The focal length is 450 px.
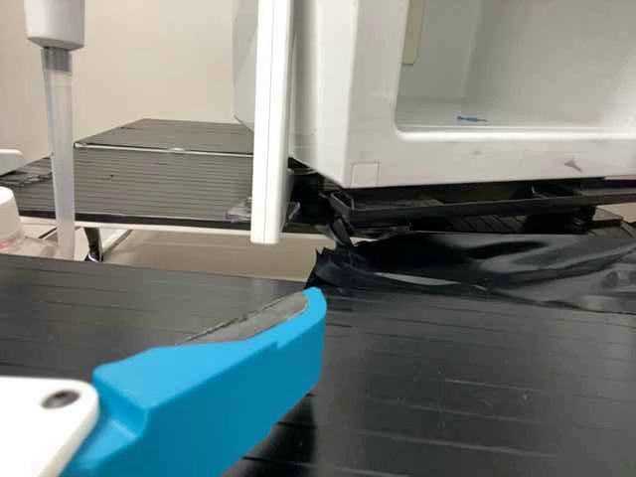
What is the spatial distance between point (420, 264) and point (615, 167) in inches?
6.98

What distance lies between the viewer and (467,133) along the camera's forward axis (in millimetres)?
278

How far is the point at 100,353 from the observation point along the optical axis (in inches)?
7.40

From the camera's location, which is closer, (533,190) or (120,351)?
(120,351)

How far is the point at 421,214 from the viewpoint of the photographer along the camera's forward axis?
293 millimetres

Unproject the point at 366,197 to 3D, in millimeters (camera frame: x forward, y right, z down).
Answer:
(288, 31, -26)

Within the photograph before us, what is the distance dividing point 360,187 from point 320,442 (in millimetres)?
152

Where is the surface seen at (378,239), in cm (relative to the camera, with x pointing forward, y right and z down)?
(30.9, 4.2, 0.2)

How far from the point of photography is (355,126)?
25.0 cm

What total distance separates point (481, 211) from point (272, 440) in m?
0.225

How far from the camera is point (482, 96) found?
56.5cm

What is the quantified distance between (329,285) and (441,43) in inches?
17.57

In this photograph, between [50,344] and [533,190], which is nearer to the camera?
[50,344]

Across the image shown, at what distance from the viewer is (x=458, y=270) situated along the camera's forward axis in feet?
0.962

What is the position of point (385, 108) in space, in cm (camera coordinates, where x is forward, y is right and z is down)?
(25.2, 3.8, -7.2)

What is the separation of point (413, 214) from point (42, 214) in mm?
269

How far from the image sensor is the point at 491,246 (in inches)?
12.01

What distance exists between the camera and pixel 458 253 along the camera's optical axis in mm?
304

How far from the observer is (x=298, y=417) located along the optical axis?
16.0 centimetres

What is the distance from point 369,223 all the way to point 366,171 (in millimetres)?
39
